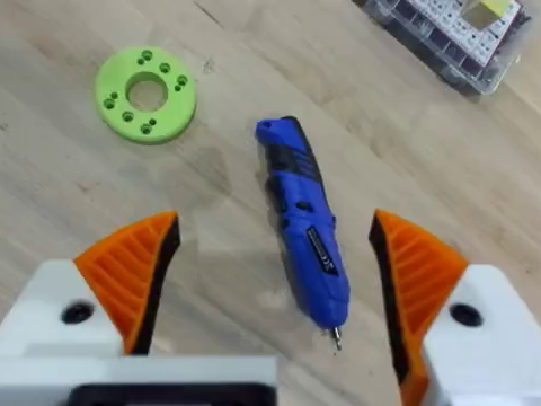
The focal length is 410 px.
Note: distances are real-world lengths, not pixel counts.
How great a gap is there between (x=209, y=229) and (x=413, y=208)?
230 millimetres

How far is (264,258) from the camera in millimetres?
414

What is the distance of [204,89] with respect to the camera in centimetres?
40.9

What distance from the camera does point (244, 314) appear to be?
404 millimetres

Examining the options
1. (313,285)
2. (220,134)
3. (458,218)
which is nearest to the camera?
(313,285)

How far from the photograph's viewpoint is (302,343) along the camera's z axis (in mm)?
419

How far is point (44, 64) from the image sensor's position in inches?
14.54

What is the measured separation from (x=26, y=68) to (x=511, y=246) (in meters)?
0.553

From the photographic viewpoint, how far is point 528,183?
0.515m

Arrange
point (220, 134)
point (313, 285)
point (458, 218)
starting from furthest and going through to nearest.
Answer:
point (458, 218) → point (220, 134) → point (313, 285)

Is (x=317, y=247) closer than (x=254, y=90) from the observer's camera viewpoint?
Yes

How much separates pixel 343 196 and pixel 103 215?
24.2 cm

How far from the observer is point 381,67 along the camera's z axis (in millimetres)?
468

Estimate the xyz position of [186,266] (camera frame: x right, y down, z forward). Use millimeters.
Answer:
(-80, 61, 392)

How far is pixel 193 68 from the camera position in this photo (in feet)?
1.336

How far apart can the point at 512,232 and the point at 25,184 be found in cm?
52.9

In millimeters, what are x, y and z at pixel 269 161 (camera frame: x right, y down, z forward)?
(-1, -39, 388)

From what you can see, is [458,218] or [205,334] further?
[458,218]

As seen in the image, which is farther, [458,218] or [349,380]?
[458,218]

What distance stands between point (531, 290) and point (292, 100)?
14.41 inches

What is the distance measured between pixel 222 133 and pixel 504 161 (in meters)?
0.346

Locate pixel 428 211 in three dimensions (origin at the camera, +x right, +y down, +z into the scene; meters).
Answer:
(0.179, 0.010, 0.471)

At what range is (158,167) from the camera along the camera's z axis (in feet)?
1.283
